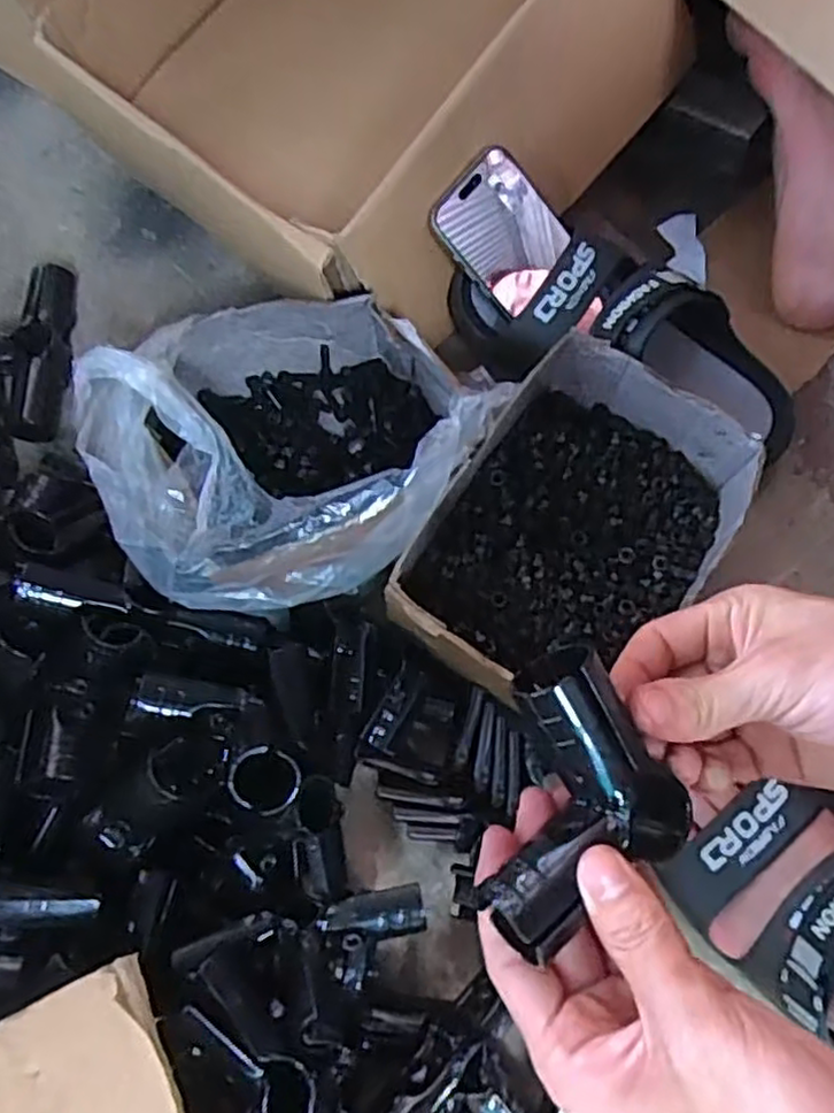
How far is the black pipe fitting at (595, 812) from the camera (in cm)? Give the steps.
Endpoints: (476, 909), (655, 757)
Real span ≈ 8.3 cm
Span in the image = √((655 - 476)² + (909 - 757)²) = 235 px
Focal length ≈ 780 px
Distance from the camera = focal length · real span / span in the image = 780 · 8.3 / 235 = 27.5 cm
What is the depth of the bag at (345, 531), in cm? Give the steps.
Endpoints: (73, 389), (516, 389)
Real span ≈ 27.1 cm
Span in the image = 516 - 73 = 443 px
Distance from the camera = focal length · real span / span in the image = 780 · 27.1 / 443 = 47.7 cm
